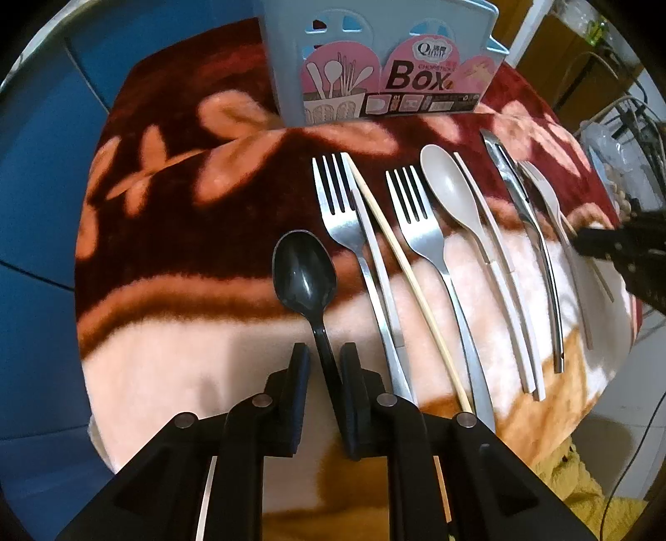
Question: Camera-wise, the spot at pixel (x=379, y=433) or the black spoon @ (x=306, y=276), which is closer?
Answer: spot at pixel (x=379, y=433)

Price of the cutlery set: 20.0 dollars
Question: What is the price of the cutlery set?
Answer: 20.0 dollars

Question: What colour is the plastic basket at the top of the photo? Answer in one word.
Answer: Blue

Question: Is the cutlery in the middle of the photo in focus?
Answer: Yes, the cutlery in the middle looks reasonably sharp.

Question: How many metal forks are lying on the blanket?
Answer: Two forks

